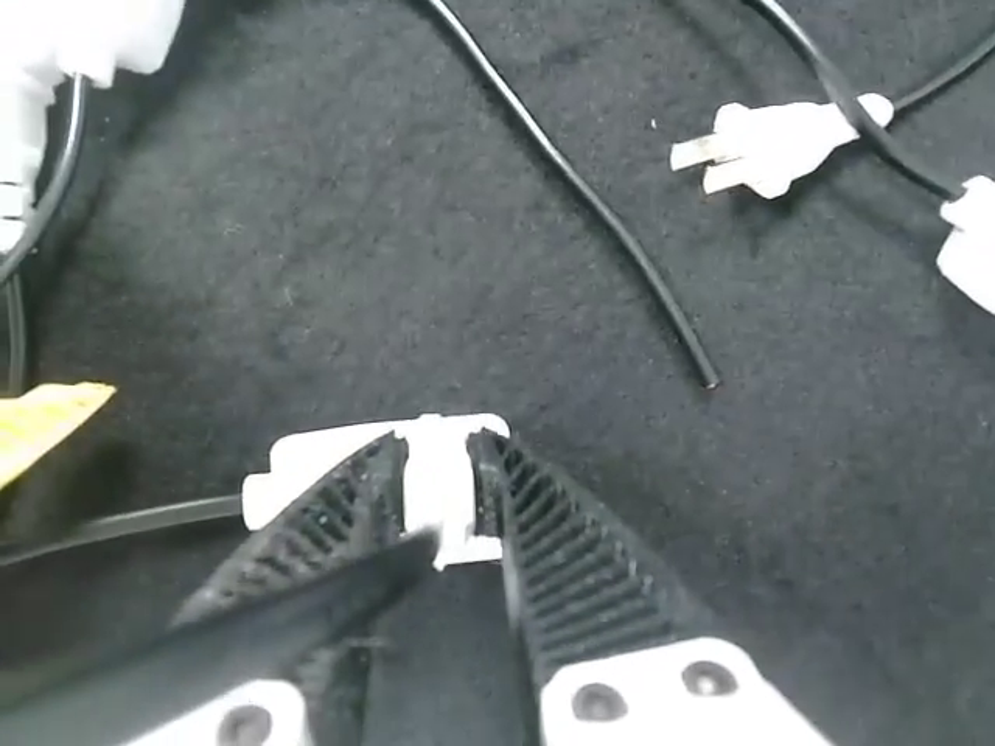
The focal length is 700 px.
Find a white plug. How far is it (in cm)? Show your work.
Location: (757, 148)
Opposite edges: (672, 150), (834, 150)
Span in the image = 834 - 672 = 162 px
Physical span: about 3.5 cm
Distance from the camera = focal length * physical span / span in the image = 700 * 3.5 / 162 = 15.1 cm
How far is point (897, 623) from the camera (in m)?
0.16
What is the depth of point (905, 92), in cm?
16.1
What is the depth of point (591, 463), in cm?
15.5
